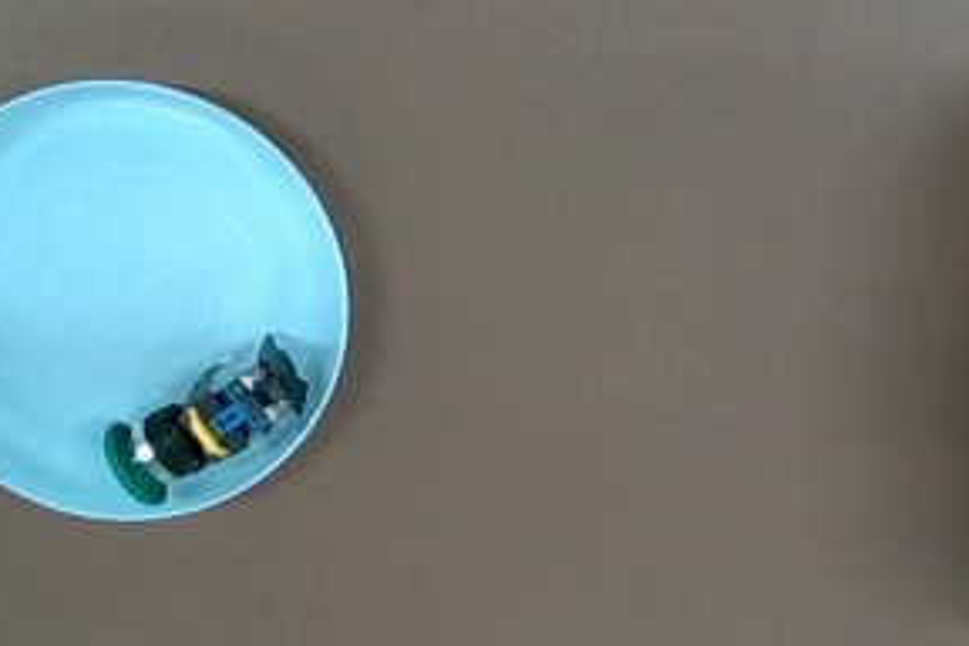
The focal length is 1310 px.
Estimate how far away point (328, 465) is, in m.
0.56
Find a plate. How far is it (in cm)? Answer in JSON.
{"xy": [52, 257], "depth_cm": 53.7}
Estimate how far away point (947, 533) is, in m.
0.58
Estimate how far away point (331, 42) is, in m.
0.53
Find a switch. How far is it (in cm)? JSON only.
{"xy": [217, 422], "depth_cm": 51.5}
